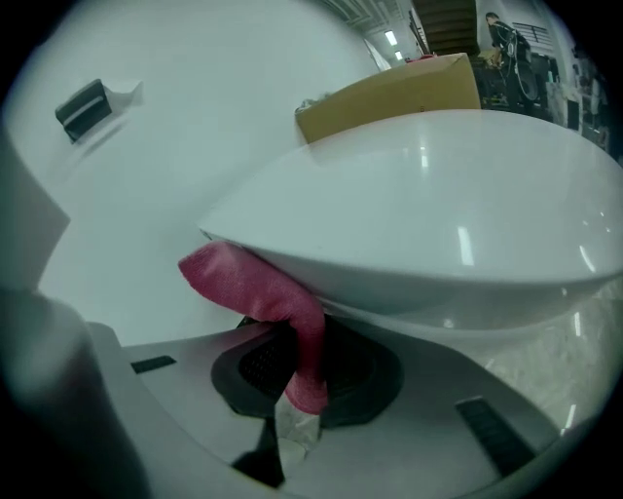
Let me check the distance from the spot at pixel (254, 159) to the spot at pixel (218, 161).
Options: 15 centimeters | 28 centimeters
Answer:
15 centimeters
Let me check the distance from the spot at pixel (188, 249) to the spot at pixel (303, 126).
Options: 16 centimeters | 8 centimeters | 35 centimeters | 76 centimeters
Answer:
76 centimeters
Let me check the distance from the spot at pixel (256, 156) to the spot at pixel (230, 179).
Options: 5 centimeters | 15 centimeters | 9 centimeters
Answer:
15 centimeters
is the spot at pixel (334, 126) further away than 120 centimeters from cam
Options: No | Yes
Answer:
No
The spot at pixel (256, 156) or the spot at pixel (218, 161): which one is farther away from the camera?
Options: the spot at pixel (256, 156) | the spot at pixel (218, 161)
Answer:
the spot at pixel (256, 156)
in the picture how much farther away the spot at pixel (230, 179) is than the spot at pixel (188, 249)
Options: 4 centimeters | 5 centimeters | 3 centimeters | 7 centimeters
Answer:
7 centimeters
closest to cam between the spot at pixel (254, 159) and the spot at pixel (303, 126)?
Options: the spot at pixel (254, 159) | the spot at pixel (303, 126)
Answer:
the spot at pixel (254, 159)
